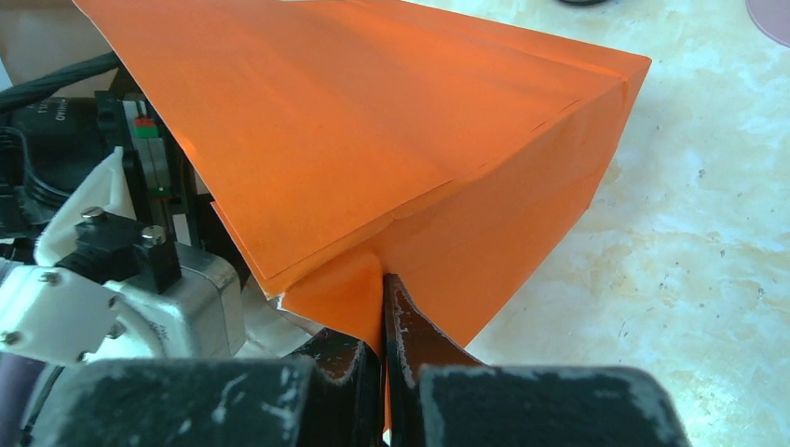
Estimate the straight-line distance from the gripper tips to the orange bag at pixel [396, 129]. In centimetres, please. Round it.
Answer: approximately 6 centimeters
